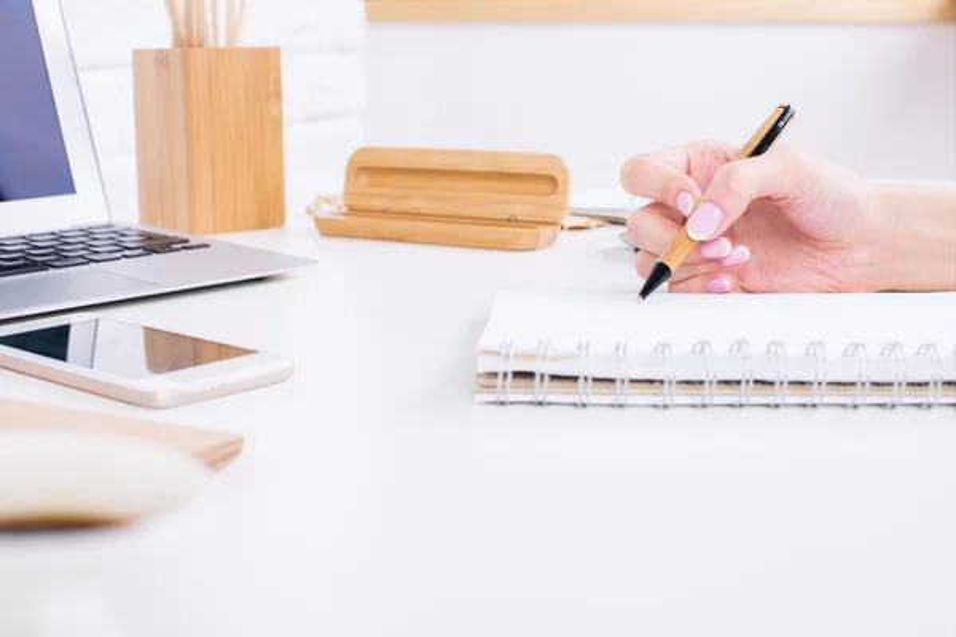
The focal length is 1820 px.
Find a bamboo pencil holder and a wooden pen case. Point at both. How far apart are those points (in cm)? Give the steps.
Bamboo pencil holder: at (209, 139), depth ≈ 110.2 cm
Wooden pen case: at (453, 198), depth ≈ 111.4 cm
Offset in the image plane ≈ 15.2 cm
Depth offset = 111.4 - 110.2 = 1.2 cm
Total distance = sqrt(offset in the image plane^2 + depth offset^2) = sqrt(15.2^2 + 1.2^2) = 15.2 cm
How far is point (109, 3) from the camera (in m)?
1.219
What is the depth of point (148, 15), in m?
1.255
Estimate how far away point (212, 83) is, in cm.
109.9
